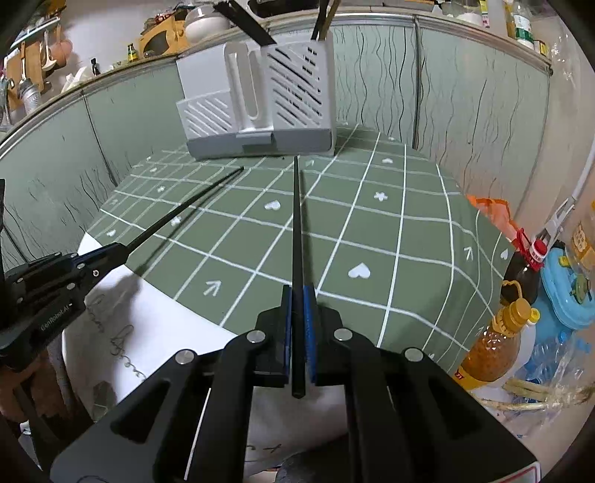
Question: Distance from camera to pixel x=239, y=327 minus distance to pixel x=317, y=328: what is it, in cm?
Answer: 5 centimeters.

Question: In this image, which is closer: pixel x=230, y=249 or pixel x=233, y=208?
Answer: Pixel x=230, y=249.

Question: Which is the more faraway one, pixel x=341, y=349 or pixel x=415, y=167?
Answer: Pixel x=415, y=167.

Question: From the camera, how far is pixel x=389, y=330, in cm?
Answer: 12 centimeters.

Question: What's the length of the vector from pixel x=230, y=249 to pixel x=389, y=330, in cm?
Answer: 14 centimeters.

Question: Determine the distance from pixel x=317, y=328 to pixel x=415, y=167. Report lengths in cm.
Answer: 27 centimeters.

